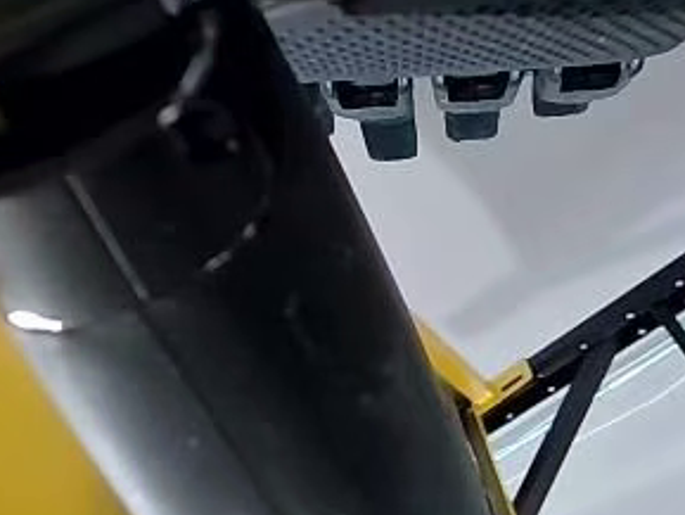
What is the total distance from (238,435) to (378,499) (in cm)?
1.7

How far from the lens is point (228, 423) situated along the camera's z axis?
0.216ft

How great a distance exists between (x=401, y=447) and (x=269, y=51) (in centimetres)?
4.0

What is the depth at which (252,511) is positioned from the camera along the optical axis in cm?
7.1

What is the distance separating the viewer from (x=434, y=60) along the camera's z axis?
8.7 cm

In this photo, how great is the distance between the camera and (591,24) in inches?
3.07

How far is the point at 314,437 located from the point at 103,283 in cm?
2.4

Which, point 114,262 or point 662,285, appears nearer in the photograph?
point 114,262

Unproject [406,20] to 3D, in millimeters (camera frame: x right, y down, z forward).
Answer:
(7, -24, 77)

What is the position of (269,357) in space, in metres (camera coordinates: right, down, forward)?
(-0.006, 0.009, 0.064)

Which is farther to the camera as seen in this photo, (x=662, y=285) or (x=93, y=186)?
(x=662, y=285)

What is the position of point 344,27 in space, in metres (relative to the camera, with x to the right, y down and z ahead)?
(0.001, -0.024, 0.077)

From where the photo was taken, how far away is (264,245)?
63 mm

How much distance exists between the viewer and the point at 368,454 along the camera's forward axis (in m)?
0.071

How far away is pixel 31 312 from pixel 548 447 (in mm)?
709

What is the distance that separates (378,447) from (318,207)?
25mm

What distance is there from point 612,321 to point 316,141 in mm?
749

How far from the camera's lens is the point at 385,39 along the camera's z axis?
0.267 feet

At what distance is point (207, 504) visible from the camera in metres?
0.070

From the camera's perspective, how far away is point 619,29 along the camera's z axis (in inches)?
3.07
